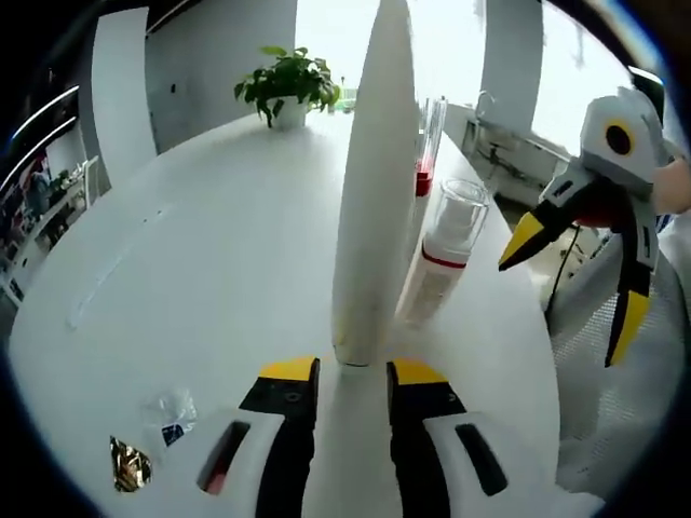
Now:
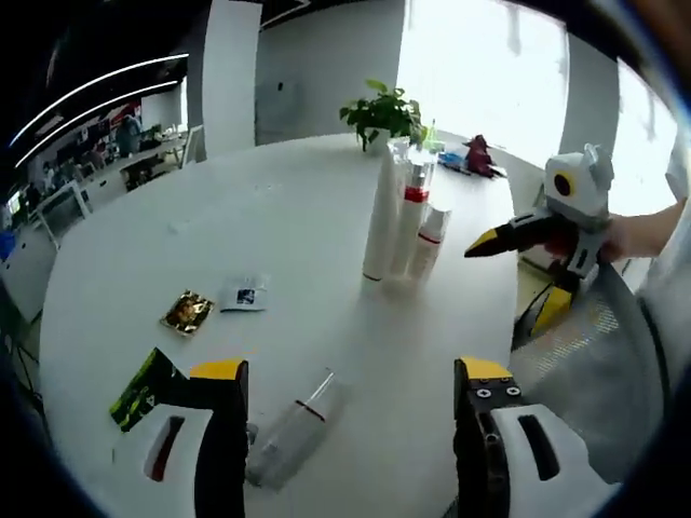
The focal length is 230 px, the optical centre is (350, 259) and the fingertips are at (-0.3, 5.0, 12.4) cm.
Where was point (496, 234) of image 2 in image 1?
[539, 224]
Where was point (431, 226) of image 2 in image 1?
[446, 235]
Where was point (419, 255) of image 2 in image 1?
[427, 289]
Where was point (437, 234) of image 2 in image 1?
[461, 250]
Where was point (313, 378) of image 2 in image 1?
out of view
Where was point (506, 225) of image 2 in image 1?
[543, 202]
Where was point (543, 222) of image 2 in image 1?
[587, 191]
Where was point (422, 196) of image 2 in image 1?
[427, 185]
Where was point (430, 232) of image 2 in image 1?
[445, 248]
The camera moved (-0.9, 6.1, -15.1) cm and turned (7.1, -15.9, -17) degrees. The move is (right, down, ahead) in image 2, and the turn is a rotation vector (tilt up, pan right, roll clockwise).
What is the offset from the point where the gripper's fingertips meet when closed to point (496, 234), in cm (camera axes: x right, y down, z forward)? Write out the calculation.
Match in image 1: (539, 224)
Lens distortion: too large to triangulate
Estimated depth ≈ 22.8 cm
Right of the camera ≈ 17.0 cm
Down from the camera ≈ -2.9 cm
Offset = (right, down, depth) - fingertips = (17.0, -2.9, 22.8) - (-0.3, 5.0, 12.4) = (17.3, -7.9, 10.4) cm
Is that point where the fingertips would close? no
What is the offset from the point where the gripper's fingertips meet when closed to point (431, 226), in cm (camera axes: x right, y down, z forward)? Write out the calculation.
Match in image 1: (446, 235)
Lens distortion: small
With the camera's turn undone = (446, 235) rotated by (-7.1, 15.9, 17) degrees = (532, 307)
Shift in x = 532 - 431 = 101 px
Pixels from centre = 532 - 350 = 182 px
Depth = (focal length · move right - pixels from centre · move ahead) / shift = (230 · (-0.9) - 182 · (-15.1)) / 101 = (-207 - (-2748.2)) / 101 = 2541.2 / 101 = 25.2 cm
Right of the camera ≈ 9.3 cm
Down from the camera ≈ -3.8 cm
Offset = (right, down, depth) - fingertips = (9.3, -3.8, 25.2) - (-0.3, 5.0, 12.4) = (9.6, -8.8, 12.8) cm
Is that point where the fingertips would close? no
